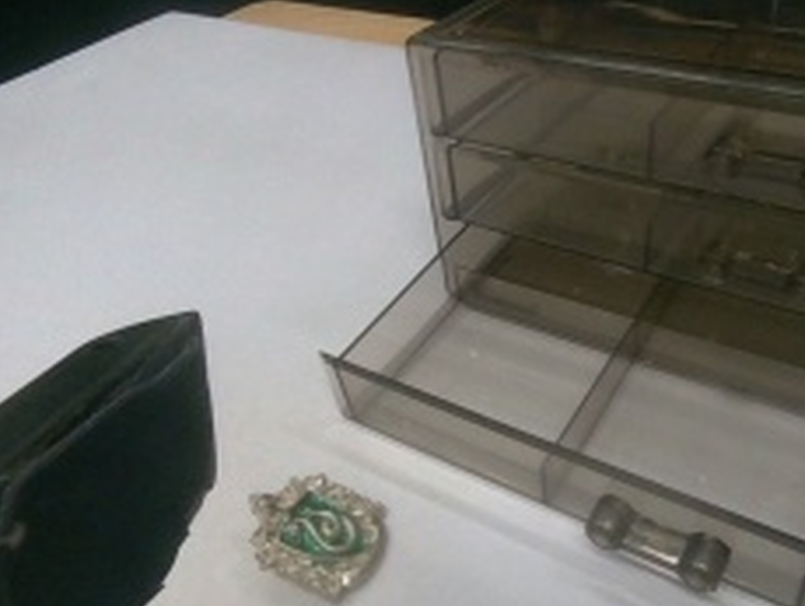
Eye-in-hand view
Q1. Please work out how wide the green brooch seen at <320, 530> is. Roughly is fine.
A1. 4 cm.

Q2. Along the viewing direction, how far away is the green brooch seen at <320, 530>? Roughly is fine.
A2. 21 cm.

